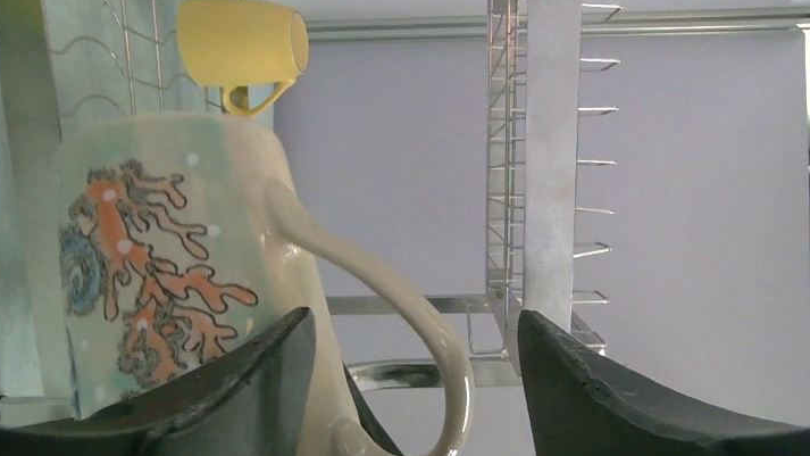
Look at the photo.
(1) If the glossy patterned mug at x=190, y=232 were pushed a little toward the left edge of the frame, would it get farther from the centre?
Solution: Yes
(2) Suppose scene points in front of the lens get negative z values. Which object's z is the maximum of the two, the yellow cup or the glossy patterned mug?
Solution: The glossy patterned mug
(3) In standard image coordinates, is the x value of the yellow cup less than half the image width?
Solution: Yes
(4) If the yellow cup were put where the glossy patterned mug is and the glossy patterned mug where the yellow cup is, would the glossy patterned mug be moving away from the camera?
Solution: Yes
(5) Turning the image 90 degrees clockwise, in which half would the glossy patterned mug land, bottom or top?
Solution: Top
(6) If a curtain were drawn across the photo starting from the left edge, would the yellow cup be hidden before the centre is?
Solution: Yes
